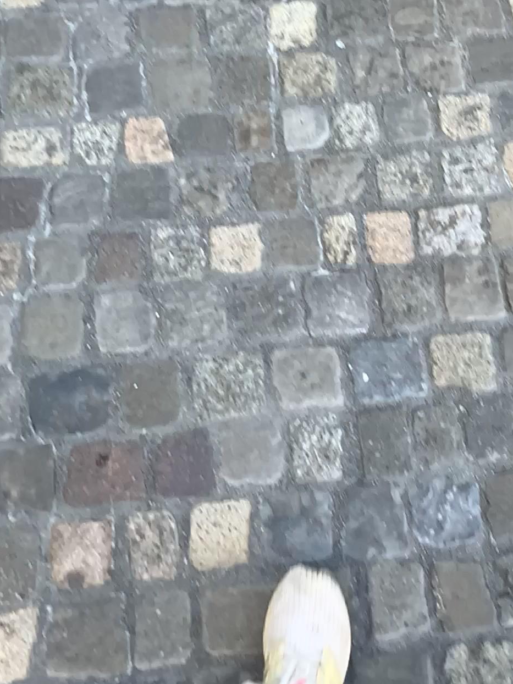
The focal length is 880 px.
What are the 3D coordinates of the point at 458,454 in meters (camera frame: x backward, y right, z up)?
(-1.25, 0.29, -0.16)

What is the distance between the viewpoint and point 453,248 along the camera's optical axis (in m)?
1.35

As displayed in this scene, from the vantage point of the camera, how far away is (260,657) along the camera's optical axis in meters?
1.17

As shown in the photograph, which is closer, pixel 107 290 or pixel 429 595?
pixel 429 595

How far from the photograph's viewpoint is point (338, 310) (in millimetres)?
1316

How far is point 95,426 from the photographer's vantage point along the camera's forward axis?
126 cm

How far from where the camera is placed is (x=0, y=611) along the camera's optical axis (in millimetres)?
1189

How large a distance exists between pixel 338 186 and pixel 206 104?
26 centimetres

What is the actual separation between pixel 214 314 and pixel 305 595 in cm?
42

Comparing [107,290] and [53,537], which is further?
[107,290]

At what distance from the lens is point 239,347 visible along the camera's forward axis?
4.26ft

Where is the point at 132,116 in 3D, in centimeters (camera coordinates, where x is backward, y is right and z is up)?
(-141, -20, 36)

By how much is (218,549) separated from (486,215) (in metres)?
0.66

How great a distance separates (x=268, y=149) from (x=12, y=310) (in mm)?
467

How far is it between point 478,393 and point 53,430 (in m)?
0.61

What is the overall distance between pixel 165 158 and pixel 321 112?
0.88 ft

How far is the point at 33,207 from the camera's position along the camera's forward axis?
136cm

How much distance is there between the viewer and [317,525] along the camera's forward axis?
4.01ft

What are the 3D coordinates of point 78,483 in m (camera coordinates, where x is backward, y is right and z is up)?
(-1.24, -0.24, -0.19)

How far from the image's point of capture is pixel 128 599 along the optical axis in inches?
47.0
